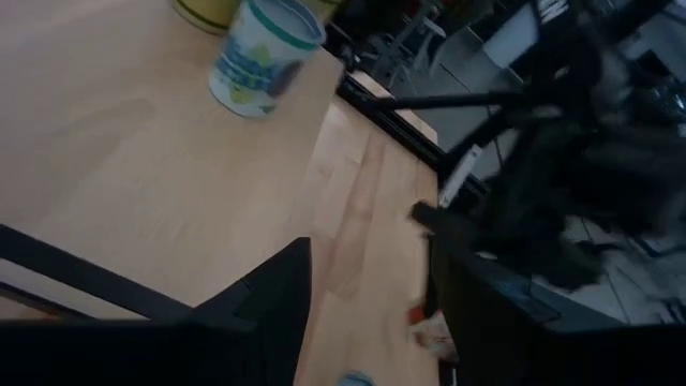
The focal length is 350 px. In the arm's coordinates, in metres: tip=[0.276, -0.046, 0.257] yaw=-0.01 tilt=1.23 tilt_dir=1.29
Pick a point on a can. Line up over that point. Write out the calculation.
Can: pixel (277, 35)
Spot straight below the gripper: (233, 360)
Offset right in the image: about -0.047 m (measured parallel to the ground, though from here the point appears right of the landing spot)
Offset up in the image: about 0.185 m
Image right, in the arm's axes = (cos(yaw), sin(yaw)) = (cos(-0.01), sin(-0.01)) = (1.000, -0.010)
Image up, in the arm's axes = (-sin(yaw), cos(yaw)) = (0.010, 1.000)
Move = offset right * image right + offset up * image up = -0.047 * (1.000, -0.010) + 0.185 * (0.010, 1.000) = (-0.045, 0.185) m
New position = tip + move = (0.276, -0.046) + (-0.045, 0.185) = (0.231, 0.139) m
Length of the move = sqrt((-0.045)^2 + 0.185^2) = 0.190 m
Lined up already (within 0.02 m)? 0.190 >= 0.02, so no
